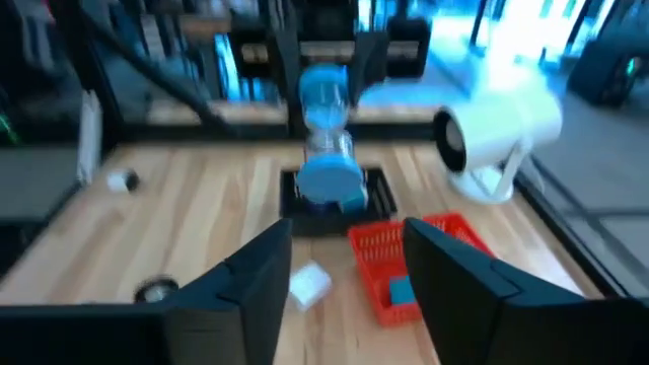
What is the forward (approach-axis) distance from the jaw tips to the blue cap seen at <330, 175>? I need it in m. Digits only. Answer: 0.100
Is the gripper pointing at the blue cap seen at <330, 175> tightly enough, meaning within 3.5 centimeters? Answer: yep
